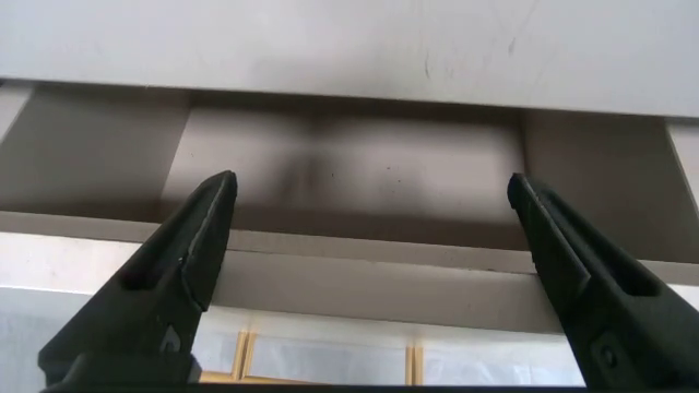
Prompt: The spot at (656, 143) — depth? Roughly is fine. Don't use digits.
Response: seventeen centimetres

Prompt: The spot at (664, 215) vs the spot at (391, 34), which is nearer the lens?
Response: the spot at (391, 34)

Prompt: Is the spot at (521, 320) or is the spot at (676, 143) the farther one from the camera?
Response: the spot at (676, 143)

